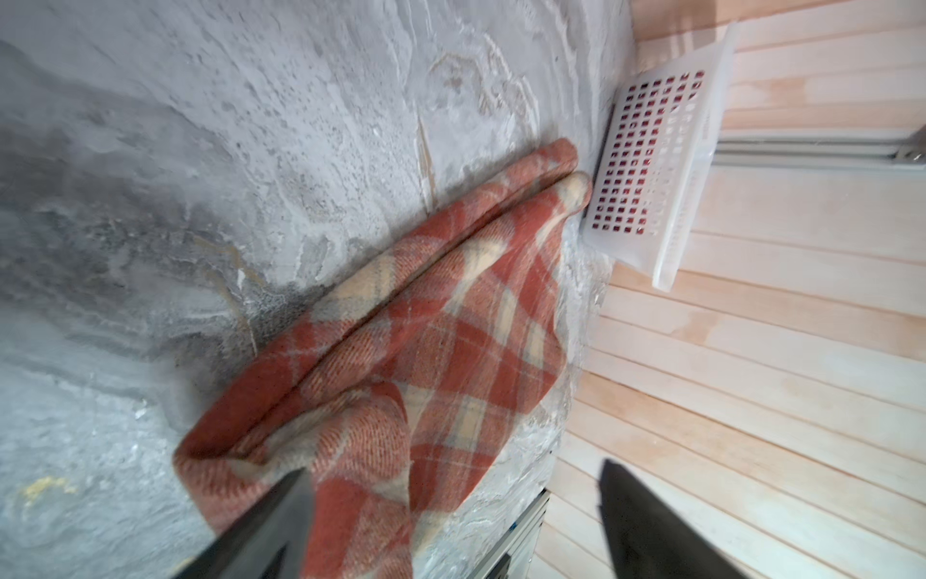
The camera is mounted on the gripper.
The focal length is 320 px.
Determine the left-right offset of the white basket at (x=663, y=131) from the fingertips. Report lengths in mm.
right: 227 millimetres
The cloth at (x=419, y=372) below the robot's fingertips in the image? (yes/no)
no
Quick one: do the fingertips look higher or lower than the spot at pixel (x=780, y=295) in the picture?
lower
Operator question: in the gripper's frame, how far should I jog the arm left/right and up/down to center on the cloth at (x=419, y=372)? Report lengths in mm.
left: 23 millimetres / down: 49 millimetres
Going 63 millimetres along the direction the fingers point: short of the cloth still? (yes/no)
yes
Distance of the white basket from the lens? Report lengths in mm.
350 millimetres
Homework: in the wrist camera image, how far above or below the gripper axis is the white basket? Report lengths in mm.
up: 79 millimetres
